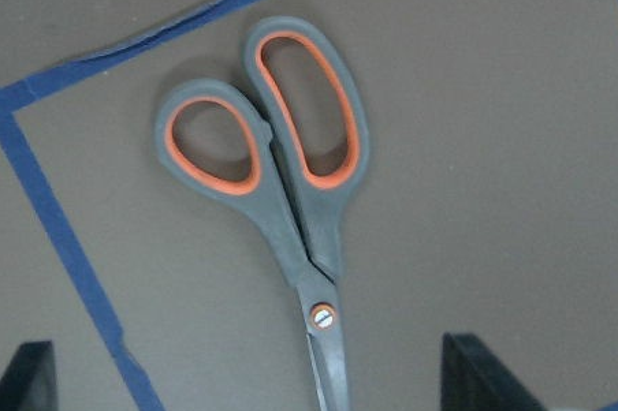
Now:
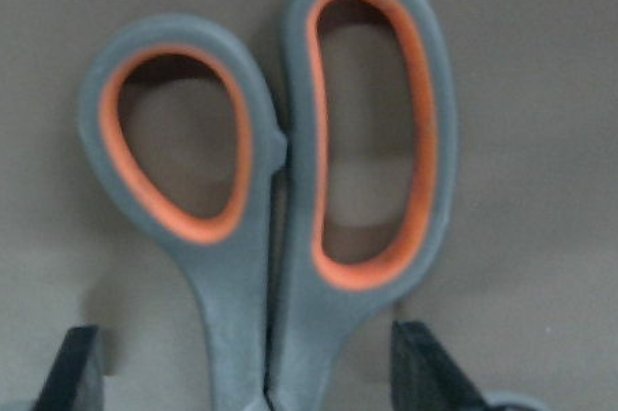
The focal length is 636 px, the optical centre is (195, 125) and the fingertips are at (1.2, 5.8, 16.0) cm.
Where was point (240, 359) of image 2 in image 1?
[289, 246]
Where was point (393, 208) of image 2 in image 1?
[339, 135]
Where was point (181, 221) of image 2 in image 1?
[230, 187]
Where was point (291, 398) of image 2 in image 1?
[324, 257]
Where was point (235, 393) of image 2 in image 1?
[293, 266]
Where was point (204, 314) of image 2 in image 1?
[261, 231]
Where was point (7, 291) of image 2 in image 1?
[150, 260]
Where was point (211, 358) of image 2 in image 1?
[273, 253]
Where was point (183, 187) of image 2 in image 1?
[224, 168]
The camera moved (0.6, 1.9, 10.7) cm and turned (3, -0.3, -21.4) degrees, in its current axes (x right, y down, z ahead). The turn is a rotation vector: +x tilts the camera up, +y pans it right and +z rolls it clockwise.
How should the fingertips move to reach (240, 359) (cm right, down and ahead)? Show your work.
Same point in image 1: (289, 246)
Lens distortion: small
With the camera's turn undone = (289, 246) rotated by (-3, 0.3, 21.4) degrees = (236, 307)
Disparity in y = 307 - 359 = -52 px
Pixels from centre = 307 - 125 = 182 px
Depth = (focal length * move down - pixels from centre * move ahead) / disparity = (636 * 1.9 - 182 * 10.7) / (-52) = (1208.4 - 1947.4) / (-52) = -739 / (-52) = 14.2 cm
Right of the camera = (x - centre x) * depth / focal length = (240 - 195) * 14.2 / 636 = 1.0 cm
Down from the camera = (y - centre y) * depth / focal length = (359 - 125) * 14.2 / 636 = 5.2 cm
Offset = (right, down, depth) - fingertips = (1.0, 5.2, 14.2) - (1.2, 5.8, 16.0) = (-0.2, -0.6, -1.8) cm
Would closing now pinch that exact spot? yes
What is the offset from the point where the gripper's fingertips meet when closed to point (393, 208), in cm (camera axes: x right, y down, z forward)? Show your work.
Same point in image 1: (339, 135)
Lens distortion: small
With the camera's turn undone = (339, 135) rotated by (-3, 0.3, 21.4) degrees = (323, 220)
Disparity in x = 323 - 393 = -70 px
Pixels from centre = 323 - 195 = 128 px
Depth = (focal length * move right - pixels from centre * move ahead) / disparity = (636 * 0.6 - 128 * 10.7) / (-70) = (381.6 - 1369.6) / (-70) = -988 / (-70) = 14.1 cm
Right of the camera = (x - centre x) * depth / focal length = (393 - 195) * 14.1 / 636 = 4.4 cm
Down from the camera = (y - centre y) * depth / focal length = (208 - 125) * 14.1 / 636 = 1.8 cm
Offset = (right, down, depth) - fingertips = (4.4, 1.8, 14.1) - (1.2, 5.8, 16.0) = (3.2, -4.0, -1.9) cm
Would closing now pinch that exact spot? no
